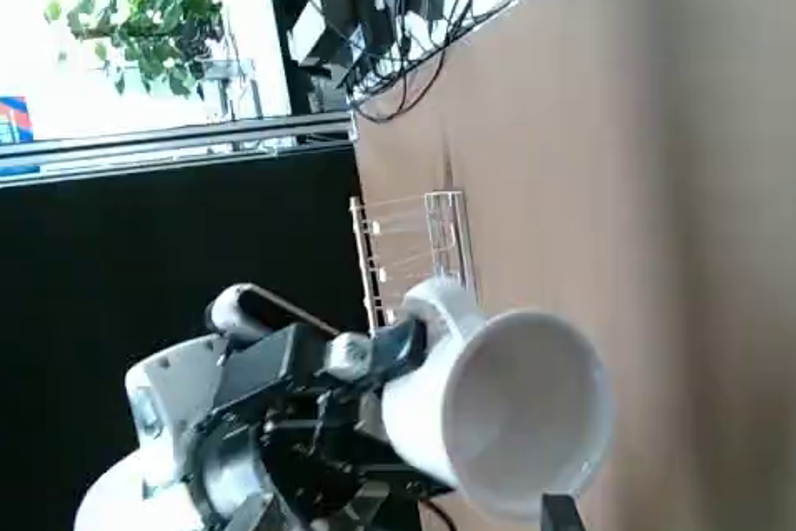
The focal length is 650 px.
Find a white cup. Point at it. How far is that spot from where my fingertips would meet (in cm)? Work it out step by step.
Where the fingertips would meet: at (413, 515), depth ≈ 15.6 cm
White cup: at (503, 415), depth ≈ 29.6 cm
Forward = object depth − fingertip depth = 29.6 − 15.6 = 14.0 cm
Right of the fingertips ≈ 3.4 cm
Down from the fingertips ≈ 0.3 cm
Straight-line distance = √(forward² + right² + down²) = √(14.0² + 3.4² + 0.3²) = 14.4 cm
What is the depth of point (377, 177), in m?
1.457
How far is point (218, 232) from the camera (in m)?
1.448
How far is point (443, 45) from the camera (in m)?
1.049
